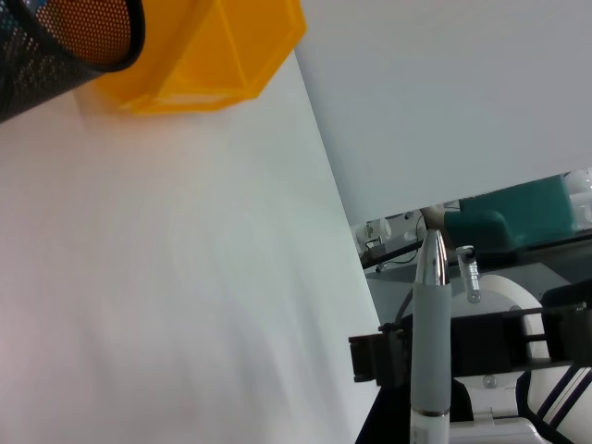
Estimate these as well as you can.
Quick check: how far is the spot at pixel x=188, y=76 from the spot at pixel x=289, y=81, in centimetres? Use a full sentence. -> The spot at pixel x=289, y=81 lies at a distance from the spot at pixel x=188, y=76 of about 26.5cm.
Is it more than 88cm from the camera to the spot at pixel x=188, y=76? -> No.
What's the camera depth reading for the spot at pixel x=474, y=203, in centimetres? Use a full sentence. -> Relative to the camera, the spot at pixel x=474, y=203 sits at a depth of 164.3cm.
